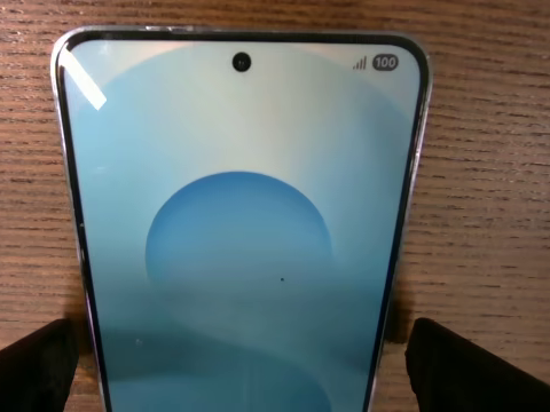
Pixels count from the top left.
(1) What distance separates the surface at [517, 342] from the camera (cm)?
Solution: It's about 11.1 cm away.
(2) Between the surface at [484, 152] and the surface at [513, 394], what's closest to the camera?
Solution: The nearer one is the surface at [513, 394].
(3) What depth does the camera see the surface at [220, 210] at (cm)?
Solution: Somewhere near 8.2 cm.
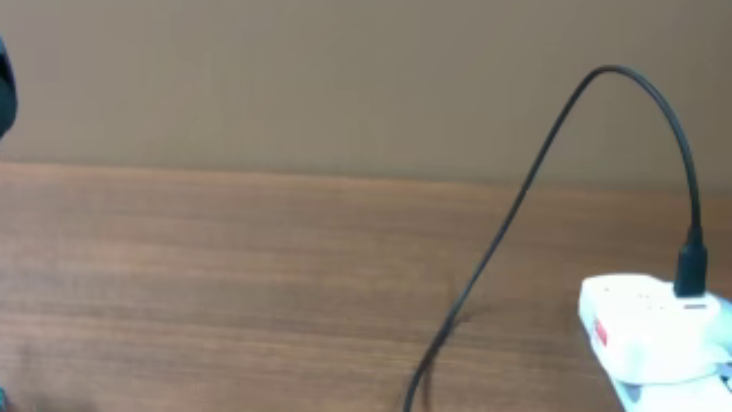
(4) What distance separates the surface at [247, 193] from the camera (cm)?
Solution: It's about 62.6 cm away.
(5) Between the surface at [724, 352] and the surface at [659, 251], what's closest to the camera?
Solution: The nearer one is the surface at [724, 352].
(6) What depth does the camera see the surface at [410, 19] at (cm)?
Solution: Somewhere near 59.1 cm.
